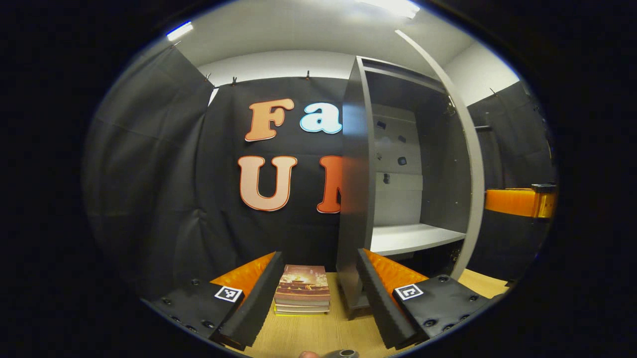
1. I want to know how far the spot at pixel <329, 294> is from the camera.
385 mm
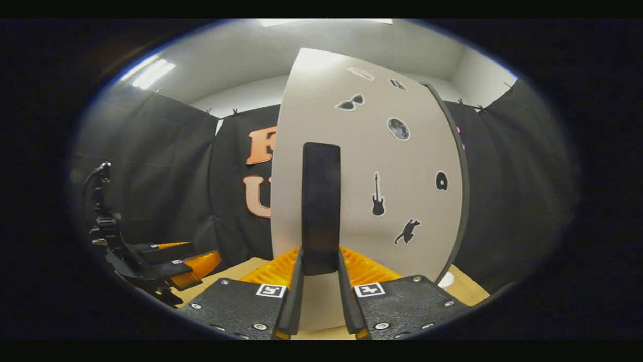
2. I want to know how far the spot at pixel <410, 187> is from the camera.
212 mm
